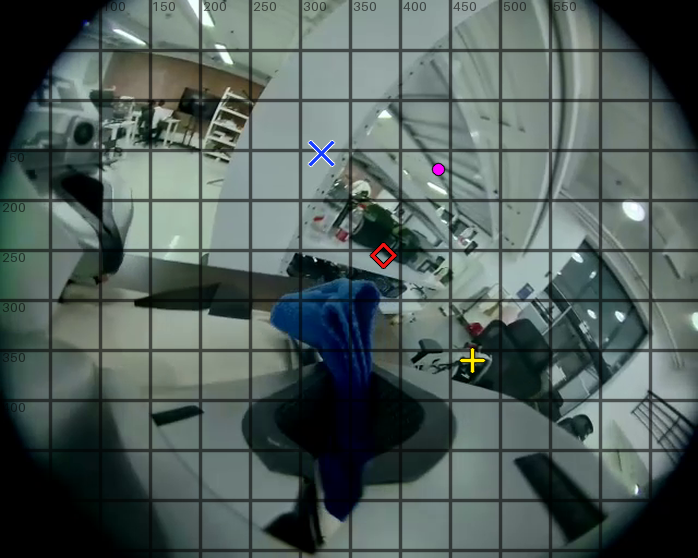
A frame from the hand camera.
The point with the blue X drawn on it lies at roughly 13 in from the camera.
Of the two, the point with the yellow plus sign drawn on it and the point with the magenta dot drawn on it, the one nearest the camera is the point with the yellow plus sign drawn on it.
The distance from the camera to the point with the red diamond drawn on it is 45 in.
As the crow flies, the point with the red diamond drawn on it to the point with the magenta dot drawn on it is 37 in.
